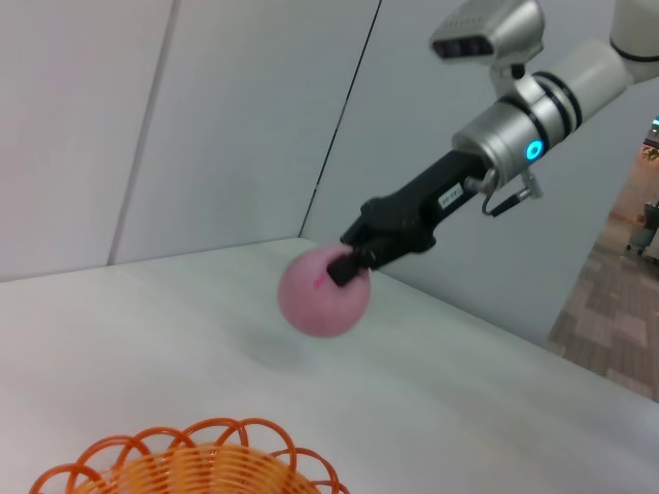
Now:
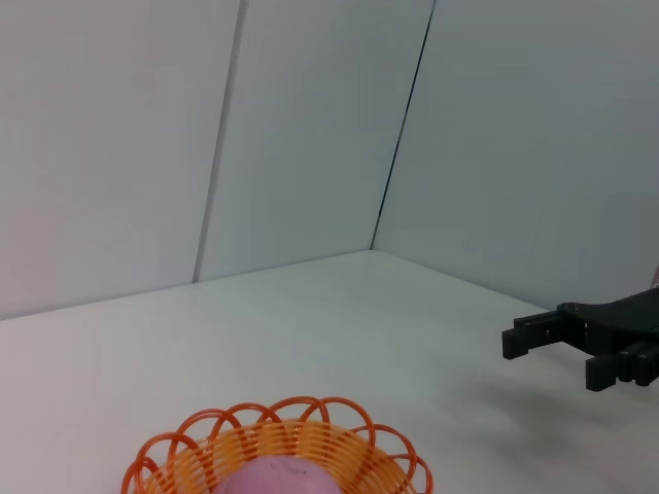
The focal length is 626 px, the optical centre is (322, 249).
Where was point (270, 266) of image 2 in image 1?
[192, 250]
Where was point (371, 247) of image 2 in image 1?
[299, 235]
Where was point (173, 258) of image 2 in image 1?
[85, 240]
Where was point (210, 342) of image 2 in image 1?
[121, 338]
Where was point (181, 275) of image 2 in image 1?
[96, 256]
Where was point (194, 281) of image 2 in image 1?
[108, 263]
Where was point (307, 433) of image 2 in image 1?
[223, 458]
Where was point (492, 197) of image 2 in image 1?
hidden
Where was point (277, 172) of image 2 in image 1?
[207, 153]
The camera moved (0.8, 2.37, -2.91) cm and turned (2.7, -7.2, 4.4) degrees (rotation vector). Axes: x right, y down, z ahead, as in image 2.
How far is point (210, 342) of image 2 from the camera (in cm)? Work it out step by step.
In image 1: (121, 338)
Lens distortion: small
Without the rotation = (121, 338) rotated by (-2.7, 7.2, -4.4) degrees = (212, 377)
Parallax in y = 377 - 342 = 35 px
Pixels from centre = 377 - 249 = 128 px
Depth = (focal length * move down - pixels from centre * move ahead) / parallax = (626 * 2.37 - 128 * (-2.91)) / 35 = (1483.62 - (-372.48)) / 35 = 1856.1 / 35 = 53.0 cm
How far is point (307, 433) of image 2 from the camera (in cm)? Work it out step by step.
In image 1: (223, 458)
Lens distortion: small
Without the rotation = (223, 458) rotated by (-2.7, 7.2, -4.4) degrees = (319, 493)
Parallax in y = 493 - 433 = 60 px
Pixels from centre = 493 - 249 = 244 px
Depth = (focal length * move down - pixels from centre * move ahead) / parallax = (626 * 2.37 - 244 * (-2.91)) / 60 = (1483.62 - (-710.04)) / 60 = 2193.66 / 60 = 36.6 cm
